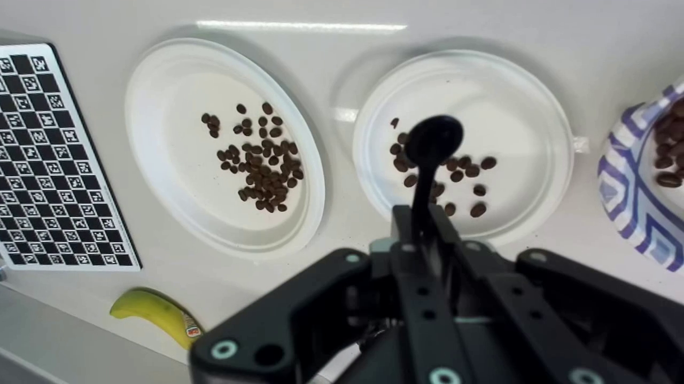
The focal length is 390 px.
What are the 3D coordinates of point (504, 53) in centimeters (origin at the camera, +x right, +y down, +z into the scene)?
(9.8, -8.7, 24.2)

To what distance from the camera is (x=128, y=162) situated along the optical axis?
0.45 meters

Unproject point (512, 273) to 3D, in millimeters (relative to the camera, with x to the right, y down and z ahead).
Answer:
(45, 22, 106)

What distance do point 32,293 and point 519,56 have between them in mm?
927

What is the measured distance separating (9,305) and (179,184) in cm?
62.1

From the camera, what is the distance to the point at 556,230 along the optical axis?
0.28 m

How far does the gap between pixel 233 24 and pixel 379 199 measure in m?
0.18

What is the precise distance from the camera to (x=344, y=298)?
0.12 meters

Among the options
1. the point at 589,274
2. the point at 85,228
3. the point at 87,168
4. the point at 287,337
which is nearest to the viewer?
the point at 287,337

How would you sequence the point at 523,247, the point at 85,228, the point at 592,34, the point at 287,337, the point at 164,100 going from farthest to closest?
the point at 85,228, the point at 164,100, the point at 523,247, the point at 592,34, the point at 287,337

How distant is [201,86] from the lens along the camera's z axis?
34.5cm

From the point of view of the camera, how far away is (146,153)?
405mm

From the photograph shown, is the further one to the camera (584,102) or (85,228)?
(85,228)

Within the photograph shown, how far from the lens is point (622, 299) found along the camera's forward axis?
0.10m

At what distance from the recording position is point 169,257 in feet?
1.65

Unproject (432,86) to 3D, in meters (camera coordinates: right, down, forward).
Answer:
(0.059, -0.073, 0.266)

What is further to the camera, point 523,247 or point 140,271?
point 140,271

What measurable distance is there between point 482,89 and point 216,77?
217 mm

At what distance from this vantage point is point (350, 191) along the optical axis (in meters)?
0.34

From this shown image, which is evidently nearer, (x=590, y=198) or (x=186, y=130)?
(x=590, y=198)

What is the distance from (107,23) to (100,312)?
51.7 cm

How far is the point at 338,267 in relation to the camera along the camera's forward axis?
0.377 ft

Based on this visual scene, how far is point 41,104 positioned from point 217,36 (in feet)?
0.88
